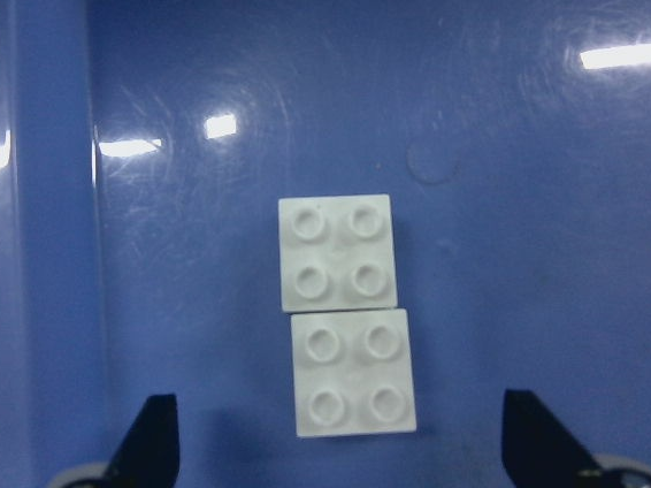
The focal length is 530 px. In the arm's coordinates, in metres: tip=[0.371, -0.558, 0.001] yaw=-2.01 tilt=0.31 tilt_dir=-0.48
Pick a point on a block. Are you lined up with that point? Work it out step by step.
Block: at (353, 379)
Going straight down, the gripper lands at: (338, 408)
Error right in the picture ≈ 0.003 m
Error up in the picture ≈ 0.010 m
Picture right, in the arm's axes = (cos(yaw), sin(yaw)) = (cos(-2.01), sin(-2.01)) = (-0.425, -0.905)
Picture up, in the arm's axes = (-sin(yaw), cos(yaw)) = (0.905, -0.425)
Move = error right × picture right + error up × picture up = 0.003 × (-0.425, -0.905) + 0.010 × (0.905, -0.425) = (0.008, -0.007) m
Target = tip + move = (0.371, -0.558) + (0.008, -0.007) = (0.379, -0.565) m
Distance to move = √(0.008² + (-0.007)²) = 0.011 m
Lined up (within 0.02 m)? 0.011 < 0.02, so yes
